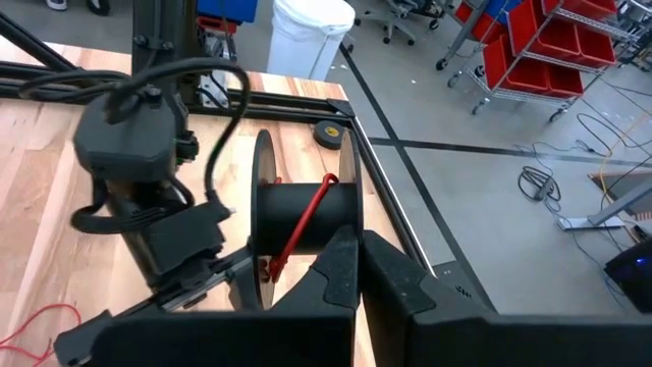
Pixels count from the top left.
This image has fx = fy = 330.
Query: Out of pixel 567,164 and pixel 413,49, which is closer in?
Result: Pixel 567,164, I think.
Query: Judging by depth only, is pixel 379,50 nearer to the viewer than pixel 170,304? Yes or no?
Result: no
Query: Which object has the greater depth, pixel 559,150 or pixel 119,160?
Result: Probably pixel 559,150.
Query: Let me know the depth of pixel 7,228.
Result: 0.41 m or so.
